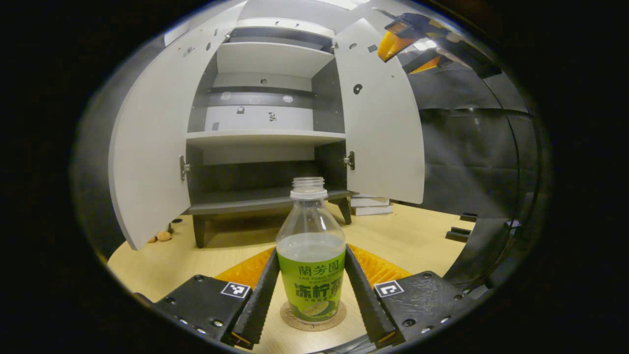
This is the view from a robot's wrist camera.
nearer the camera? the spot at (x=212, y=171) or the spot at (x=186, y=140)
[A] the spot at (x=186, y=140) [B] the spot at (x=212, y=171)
[A]
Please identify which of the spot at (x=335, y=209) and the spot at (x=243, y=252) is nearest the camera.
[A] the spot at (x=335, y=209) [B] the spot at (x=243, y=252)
[B]
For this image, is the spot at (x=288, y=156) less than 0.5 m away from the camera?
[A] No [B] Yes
[A]
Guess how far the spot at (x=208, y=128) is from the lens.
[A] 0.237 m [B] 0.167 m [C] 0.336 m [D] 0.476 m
[D]
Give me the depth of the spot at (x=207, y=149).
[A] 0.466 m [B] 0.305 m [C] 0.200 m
[A]
